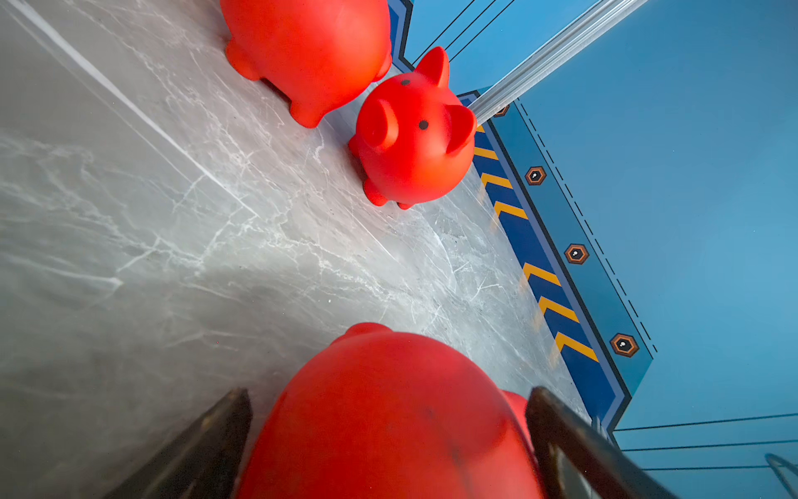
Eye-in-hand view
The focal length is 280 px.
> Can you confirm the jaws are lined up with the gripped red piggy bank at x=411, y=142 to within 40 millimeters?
No.
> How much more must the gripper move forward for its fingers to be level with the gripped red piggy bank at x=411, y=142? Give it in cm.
Around 15.7 centimeters.
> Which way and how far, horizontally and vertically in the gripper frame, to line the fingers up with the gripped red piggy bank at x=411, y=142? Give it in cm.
Right by 1.6 centimeters; up by 5.8 centimeters.
